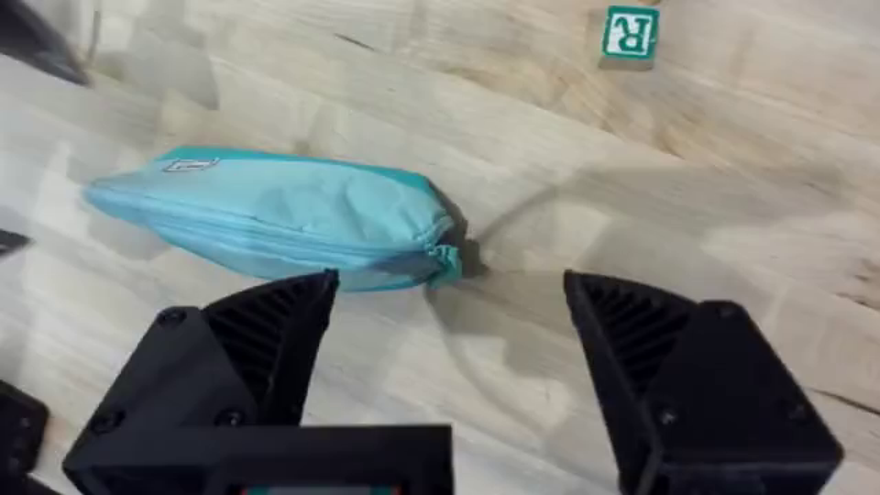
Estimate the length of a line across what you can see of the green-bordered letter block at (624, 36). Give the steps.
Physical size ≈ 3.1 cm
Edges: (603, 34), (657, 40)
Size in the image = sqrt((657 - 603)^2 + (40 - 34)^2) = 54 px
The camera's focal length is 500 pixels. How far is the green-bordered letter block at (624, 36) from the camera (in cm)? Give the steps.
Depth = focal length * physical size / size in the image = 500 * 3.1 / 54 = 28.7 cm
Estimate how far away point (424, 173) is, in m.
0.357
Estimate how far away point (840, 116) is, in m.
0.302
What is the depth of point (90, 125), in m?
0.413
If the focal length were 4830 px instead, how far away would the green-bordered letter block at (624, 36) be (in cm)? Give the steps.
Depth = focal length * physical size / size in the image = 4830 * 3.1 / 54 = 277.3 cm
